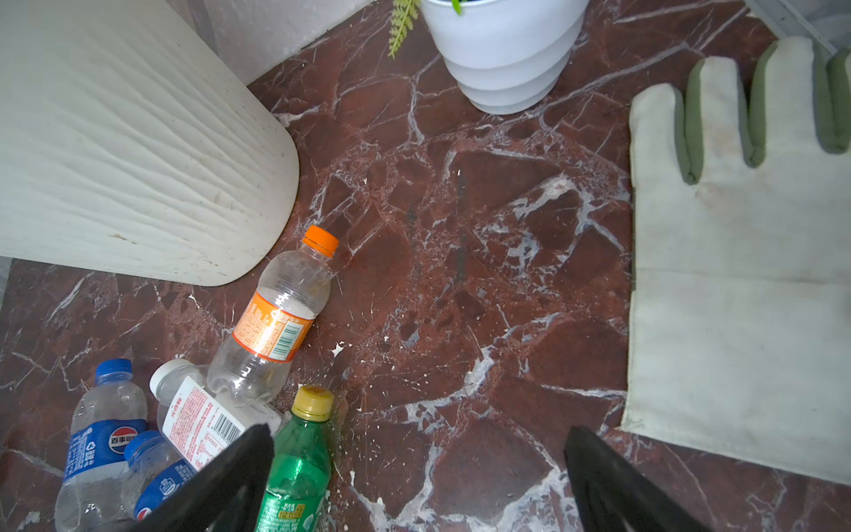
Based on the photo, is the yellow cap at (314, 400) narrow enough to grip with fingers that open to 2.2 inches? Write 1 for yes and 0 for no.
1
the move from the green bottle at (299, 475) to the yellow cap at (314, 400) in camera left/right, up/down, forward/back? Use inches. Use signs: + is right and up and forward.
0.2, 1.8, 0.6
